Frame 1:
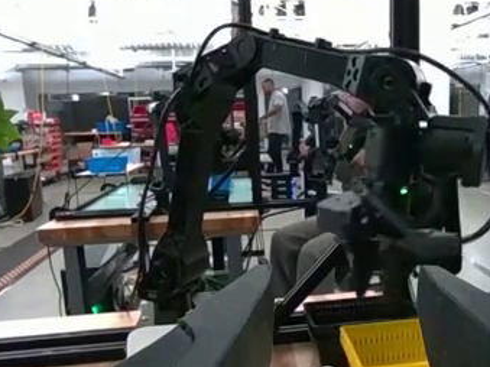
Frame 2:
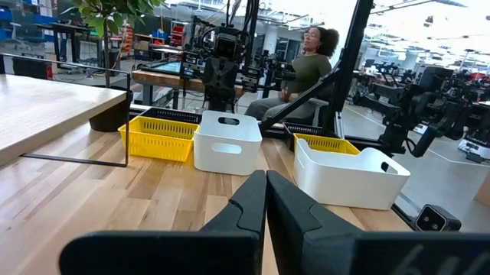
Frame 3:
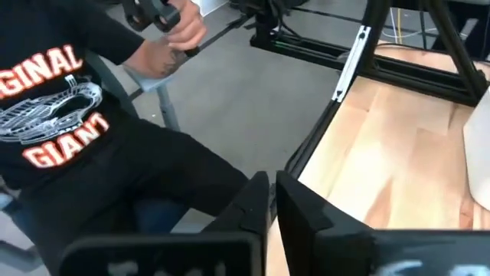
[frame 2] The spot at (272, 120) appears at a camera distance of seventy-eight centimetres.
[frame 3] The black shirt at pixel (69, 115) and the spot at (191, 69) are one hundred eighty-four centimetres apart.
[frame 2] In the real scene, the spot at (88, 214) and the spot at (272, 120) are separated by fifty-five centimetres, point to point.
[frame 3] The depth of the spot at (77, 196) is fifty-three centimetres.
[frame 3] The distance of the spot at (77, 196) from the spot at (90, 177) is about five centimetres.
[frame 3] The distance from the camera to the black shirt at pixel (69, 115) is fifty centimetres.
